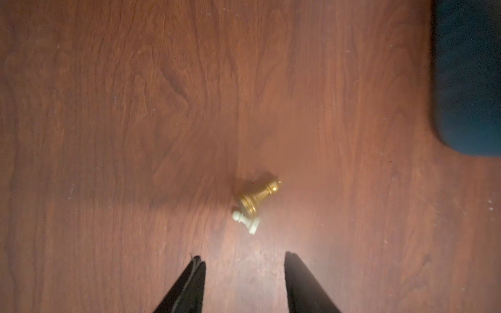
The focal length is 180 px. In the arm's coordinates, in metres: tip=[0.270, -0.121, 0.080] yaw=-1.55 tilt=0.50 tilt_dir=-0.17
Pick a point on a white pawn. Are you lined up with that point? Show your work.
White pawn: pixel (251, 224)
Where the gripper would land: (240, 218)
Gap right in the image ~ 0.009 m
Gap up in the image ~ -0.003 m
Image right, in the arm's axes = (cos(yaw), sin(yaw)) = (cos(-1.55), sin(-1.55)) = (0.021, -1.000)
Image up, in the arm's axes = (-sin(yaw), cos(yaw)) = (1.000, 0.021)
Move = gap right * image right + gap up * image up = 0.009 * (0.021, -1.000) + (-0.003) * (1.000, 0.021) = (-0.003, -0.009) m
New position = tip + move = (0.270, -0.121) + (-0.003, -0.009) = (0.267, -0.130) m
Distance to move = sqrt((-0.003)**2 + (-0.009)**2) = 0.009 m
Lined up (within 0.02 m)? 0.009 < 0.02, so yes
